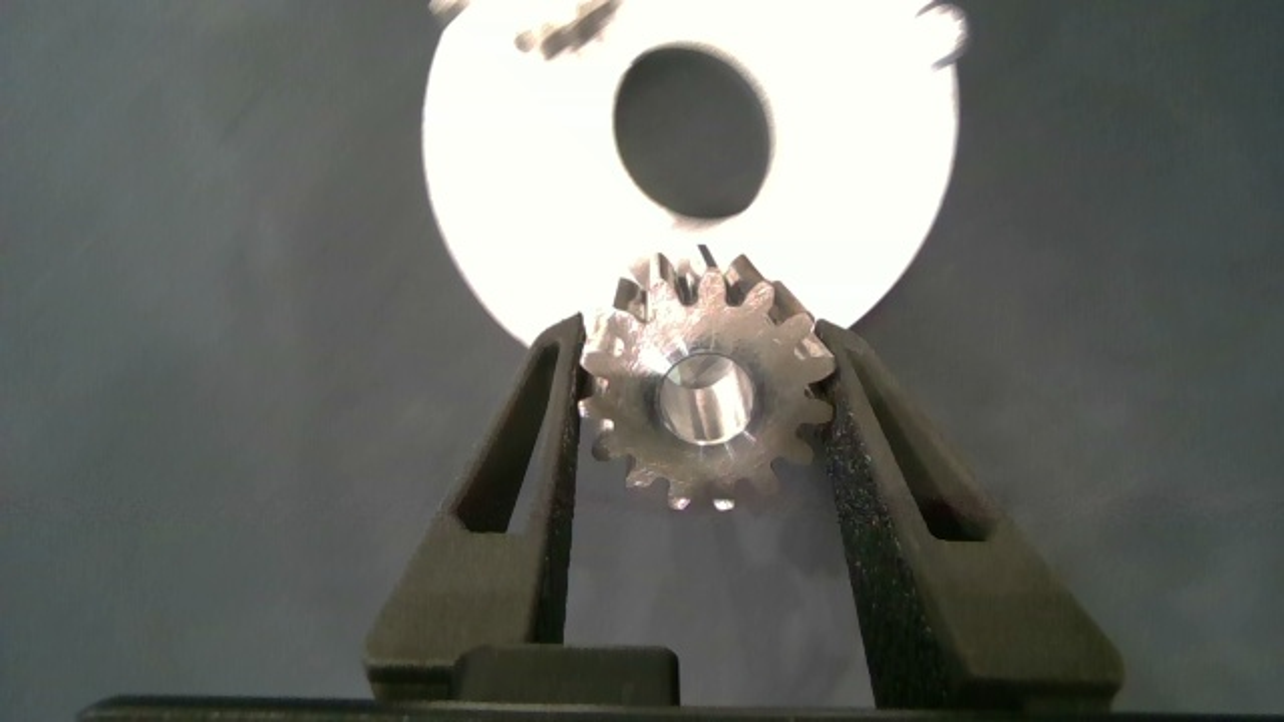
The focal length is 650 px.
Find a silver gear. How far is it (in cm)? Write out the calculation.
Location: (707, 357)
Edge pixels: (702, 493), (712, 267)
Size in the image = √((712 - 702)² + (493 - 267)²) = 226 px
Real size ≈ 3.8 cm
Depth = focal length · real size / size in the image = 650 · 3.8 / 226 = 10.9 cm
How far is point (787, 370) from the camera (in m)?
0.104
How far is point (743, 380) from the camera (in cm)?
10.7
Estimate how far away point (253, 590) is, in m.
0.204
